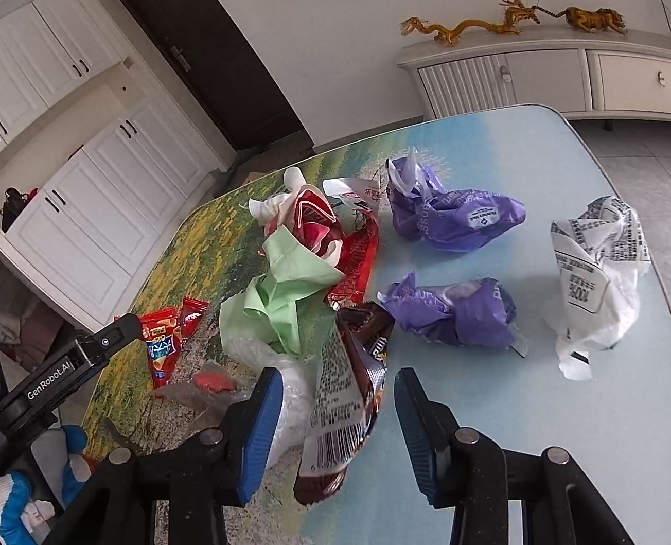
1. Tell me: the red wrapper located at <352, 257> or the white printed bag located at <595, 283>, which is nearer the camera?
white printed bag
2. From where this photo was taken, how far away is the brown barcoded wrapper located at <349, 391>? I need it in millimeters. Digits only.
133
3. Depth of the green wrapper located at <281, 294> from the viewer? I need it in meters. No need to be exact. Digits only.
0.20
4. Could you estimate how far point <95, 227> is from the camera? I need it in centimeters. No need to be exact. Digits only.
145
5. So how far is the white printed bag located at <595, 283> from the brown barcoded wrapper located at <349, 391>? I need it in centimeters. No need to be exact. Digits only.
12
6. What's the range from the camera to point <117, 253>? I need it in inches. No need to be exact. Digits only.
62
